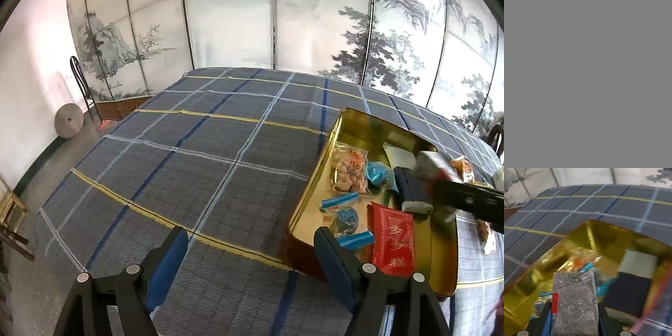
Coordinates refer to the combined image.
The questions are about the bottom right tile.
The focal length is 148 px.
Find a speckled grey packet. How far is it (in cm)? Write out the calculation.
Position in the image: (575, 305)
Endpoints: (552, 308), (598, 307)
Size in pixels = √((598 - 552)² + (308 - 307)²) = 46 px
Actual size ≈ 3.4 cm
Distance = focal length × actual size / size in pixels = 148 × 3.4 / 46 = 10.9 cm
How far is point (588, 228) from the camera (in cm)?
27.4
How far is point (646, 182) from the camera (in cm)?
76.3
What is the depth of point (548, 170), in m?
1.059
